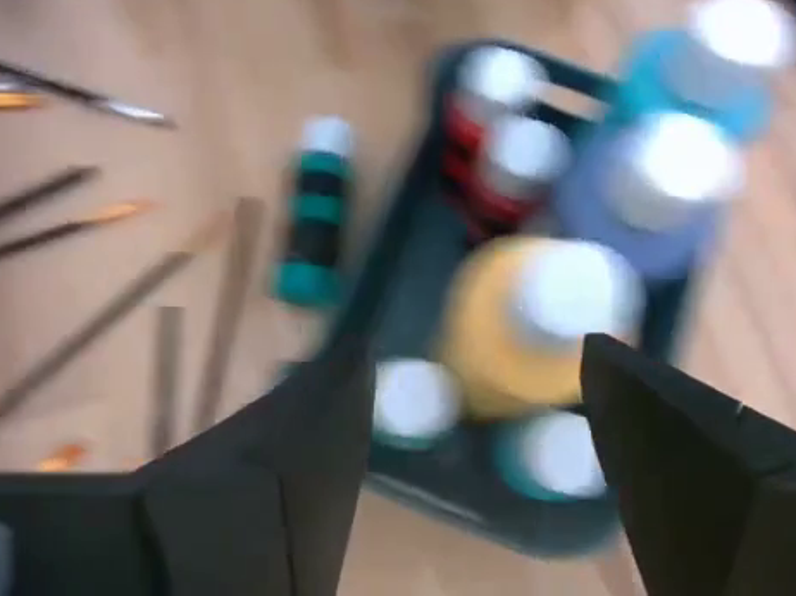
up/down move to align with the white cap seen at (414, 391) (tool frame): 45 mm down
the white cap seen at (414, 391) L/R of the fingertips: left
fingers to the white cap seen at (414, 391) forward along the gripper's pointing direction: 72 mm
